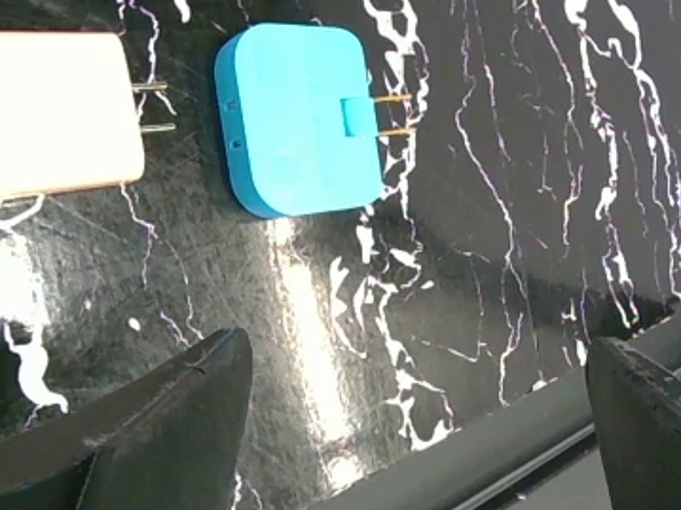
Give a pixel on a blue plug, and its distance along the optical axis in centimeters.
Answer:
[298, 145], 25.3 centimeters

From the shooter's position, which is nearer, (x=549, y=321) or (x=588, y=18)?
(x=549, y=321)

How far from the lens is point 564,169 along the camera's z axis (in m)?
0.360

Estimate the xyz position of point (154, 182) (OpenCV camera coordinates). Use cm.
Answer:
(-5.8, -2.3, 24.2)

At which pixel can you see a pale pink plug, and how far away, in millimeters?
(38, 112), 201 millimeters

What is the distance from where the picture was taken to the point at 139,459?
95 mm

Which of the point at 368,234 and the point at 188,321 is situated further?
the point at 368,234

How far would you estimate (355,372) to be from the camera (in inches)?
11.13

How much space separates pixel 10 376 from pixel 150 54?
4.17 inches

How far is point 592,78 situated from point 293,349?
0.224 m

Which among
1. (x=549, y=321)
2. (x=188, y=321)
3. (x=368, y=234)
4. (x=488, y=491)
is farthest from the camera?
(x=549, y=321)

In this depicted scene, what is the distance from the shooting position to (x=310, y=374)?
0.889ft

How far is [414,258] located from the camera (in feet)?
0.990

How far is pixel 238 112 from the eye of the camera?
0.803 ft

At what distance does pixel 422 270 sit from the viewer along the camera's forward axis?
0.304 m

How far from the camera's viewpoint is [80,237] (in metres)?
0.229

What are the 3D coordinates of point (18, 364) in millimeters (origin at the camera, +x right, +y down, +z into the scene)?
(-89, 31, 218)

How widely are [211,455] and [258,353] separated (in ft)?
0.443

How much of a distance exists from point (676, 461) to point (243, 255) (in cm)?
18.4
